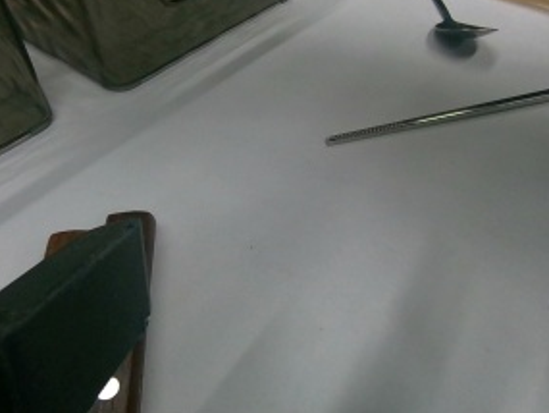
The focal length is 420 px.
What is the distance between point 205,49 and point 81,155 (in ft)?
0.315

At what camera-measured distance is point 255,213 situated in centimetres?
16.7

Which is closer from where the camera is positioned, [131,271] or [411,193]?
[131,271]

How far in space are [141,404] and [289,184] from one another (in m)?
0.096

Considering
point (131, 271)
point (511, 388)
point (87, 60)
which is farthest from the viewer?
point (87, 60)

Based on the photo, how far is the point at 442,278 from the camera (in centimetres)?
15.2

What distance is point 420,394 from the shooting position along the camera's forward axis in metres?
0.126

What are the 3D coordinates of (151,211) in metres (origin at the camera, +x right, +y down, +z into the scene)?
(-0.047, 0.002, 0.165)

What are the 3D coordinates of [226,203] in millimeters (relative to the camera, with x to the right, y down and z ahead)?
(-19, -1, 169)

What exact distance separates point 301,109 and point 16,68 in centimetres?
12.0

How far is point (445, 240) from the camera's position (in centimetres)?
16.3

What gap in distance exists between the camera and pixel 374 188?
7.04 inches

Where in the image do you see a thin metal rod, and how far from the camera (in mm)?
(494, 109), 219 mm

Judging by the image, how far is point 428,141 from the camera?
7.86 inches

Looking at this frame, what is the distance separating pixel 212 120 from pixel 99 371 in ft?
0.466

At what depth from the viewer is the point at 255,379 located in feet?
0.418

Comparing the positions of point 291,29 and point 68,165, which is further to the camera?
point 291,29

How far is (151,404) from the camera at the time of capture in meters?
0.122
